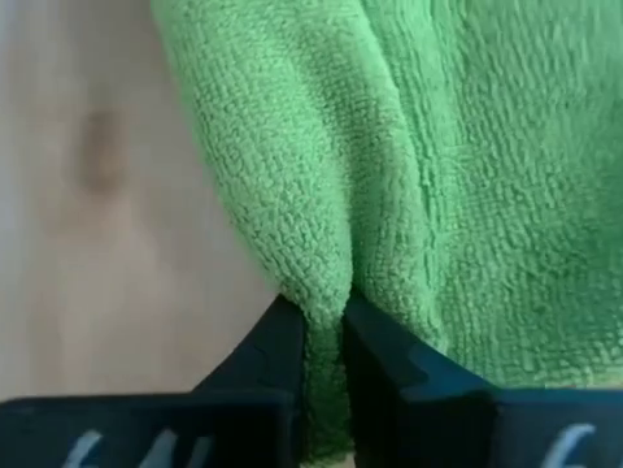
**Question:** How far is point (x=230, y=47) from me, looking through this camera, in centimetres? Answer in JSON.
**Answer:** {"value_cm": 10.2}

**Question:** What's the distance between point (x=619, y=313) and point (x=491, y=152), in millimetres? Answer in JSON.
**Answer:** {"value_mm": 48}

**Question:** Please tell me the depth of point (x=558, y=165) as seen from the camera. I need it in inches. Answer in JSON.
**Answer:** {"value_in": 4.3}

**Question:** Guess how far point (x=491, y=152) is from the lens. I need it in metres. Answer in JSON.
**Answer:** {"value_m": 0.110}

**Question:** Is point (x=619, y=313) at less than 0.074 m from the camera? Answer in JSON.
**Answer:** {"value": false}

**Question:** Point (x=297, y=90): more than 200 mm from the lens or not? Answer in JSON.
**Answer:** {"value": false}

